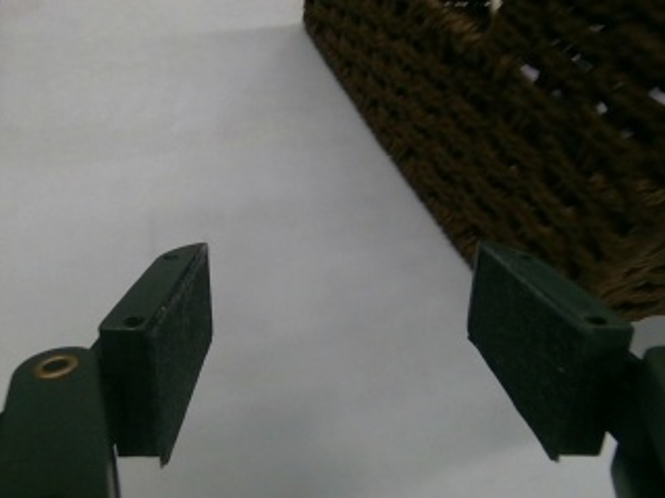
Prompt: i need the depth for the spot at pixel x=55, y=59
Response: I'd say 9.6 in.

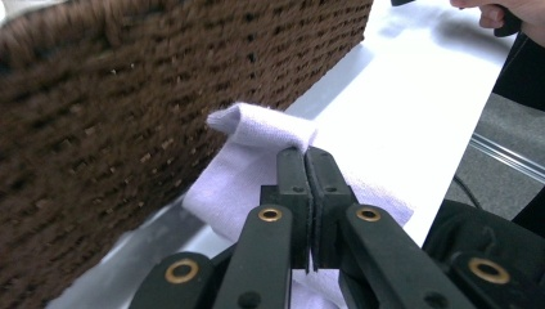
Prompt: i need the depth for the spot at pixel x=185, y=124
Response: I'd say 5.6 in.

